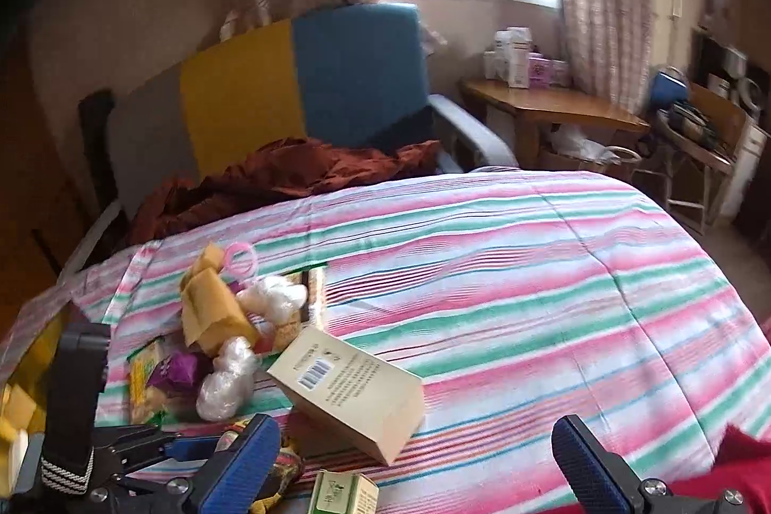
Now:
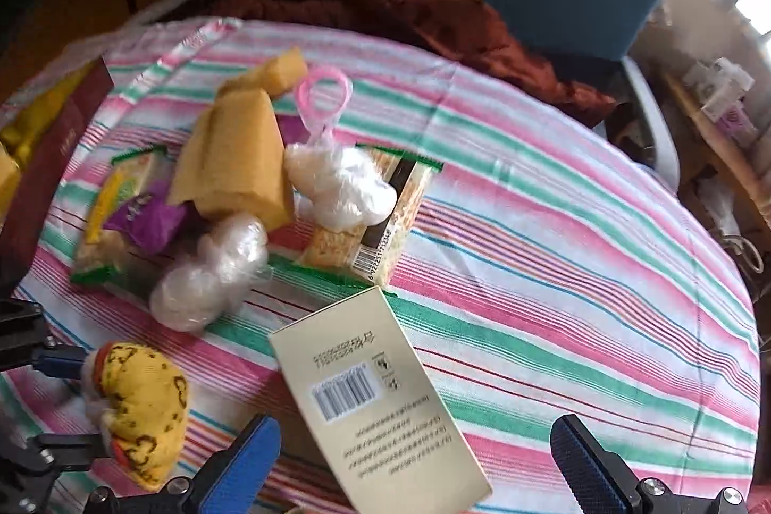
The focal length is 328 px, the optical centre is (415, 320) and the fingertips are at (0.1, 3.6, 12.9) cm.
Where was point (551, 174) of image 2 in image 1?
[400, 223]
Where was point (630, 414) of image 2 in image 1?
[543, 314]
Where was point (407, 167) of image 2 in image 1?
[306, 273]
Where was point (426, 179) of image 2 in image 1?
[321, 274]
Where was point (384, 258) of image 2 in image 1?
[317, 322]
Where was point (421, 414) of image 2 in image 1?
[357, 363]
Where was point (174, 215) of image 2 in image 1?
[191, 363]
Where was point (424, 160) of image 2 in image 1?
[315, 265]
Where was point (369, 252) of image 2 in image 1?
[307, 324]
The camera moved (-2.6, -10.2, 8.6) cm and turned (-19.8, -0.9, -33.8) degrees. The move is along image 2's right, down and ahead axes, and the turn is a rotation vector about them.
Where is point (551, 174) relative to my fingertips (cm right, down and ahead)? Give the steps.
In image 1: (400, 223)
Lens distortion: too large to triangulate
Estimated depth ≈ 25.1 cm
Right of the camera ≈ 12.0 cm
Down from the camera ≈ -13.0 cm
Offset = (right, down, depth) - fingertips = (12.0, -13.0, 25.1) - (0.1, 3.6, 12.9) = (11.9, -16.6, 12.2) cm
Would the fingertips close on that exact spot? no
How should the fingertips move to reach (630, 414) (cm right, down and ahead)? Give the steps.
In image 1: (543, 314)
Lens distortion: too large to triangulate
Estimated depth ≈ 20.2 cm
Right of the camera ≈ 16.3 cm
Down from the camera ≈ 7.2 cm
Offset = (right, down, depth) - fingertips = (16.3, 7.2, 20.2) - (0.1, 3.6, 12.9) = (16.2, 3.6, 7.3) cm
Would the fingertips close on that exact spot? no
